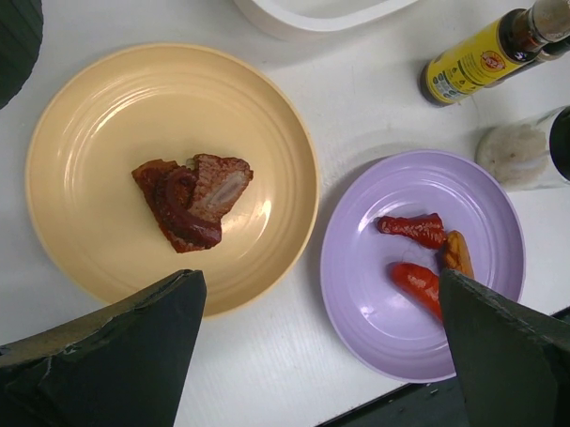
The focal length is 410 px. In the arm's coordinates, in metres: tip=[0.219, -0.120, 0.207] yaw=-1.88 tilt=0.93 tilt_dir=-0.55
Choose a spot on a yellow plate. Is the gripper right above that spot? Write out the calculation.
Yellow plate: at (90, 188)
Spot straight below the gripper: (253, 256)
Gap right in the image ≈ -0.117 m
Gap up in the image ≈ 0.050 m
Image right, in the arm's axes = (cos(yaw), sin(yaw)) = (cos(-1.88), sin(-1.88)) = (-0.304, -0.953)
Image up, in the arm's axes = (-sin(yaw), cos(yaw)) = (0.953, -0.304)
Move = gap right * image right + gap up * image up = -0.117 * (-0.304, -0.953) + 0.050 * (0.953, -0.304) = (0.083, 0.096) m
Goal = tip + move = (0.219, -0.120) + (0.083, 0.096) = (0.302, -0.024) m
Distance to move = sqrt(0.083^2 + 0.096^2) = 0.127 m
Lined up (within 0.02 m)? 0.127 >= 0.02, so no
